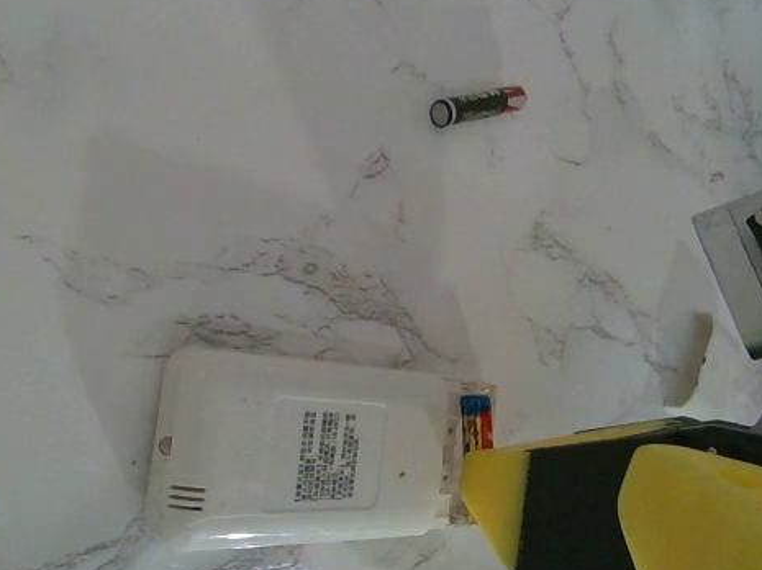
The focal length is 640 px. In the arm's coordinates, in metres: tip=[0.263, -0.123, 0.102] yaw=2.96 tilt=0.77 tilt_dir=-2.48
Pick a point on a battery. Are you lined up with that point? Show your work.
Battery: pixel (448, 112)
Going straight down, the gripper lands at: (118, 392)
Offset right in the image: about 0.113 m
Offset up in the image: about 0.092 m
Image right, in the arm's axes = (cos(yaw), sin(yaw)) = (cos(2.96), sin(2.96)) = (-0.984, 0.181)
Image up, in the arm's axes = (-sin(yaw), cos(yaw)) = (-0.181, -0.984)
Move = offset right * image right + offset up * image up = 0.113 * (-0.984, 0.181) + 0.092 * (-0.181, -0.984) = (-0.128, -0.070) m
Target = tip + move = (0.263, -0.123) + (-0.128, -0.070) = (0.135, -0.193) m
Length of the move = sqrt((-0.128)^2 + (-0.070)^2) = 0.146 m
Lined up (within 0.02 m)? 0.146 >= 0.02, so no
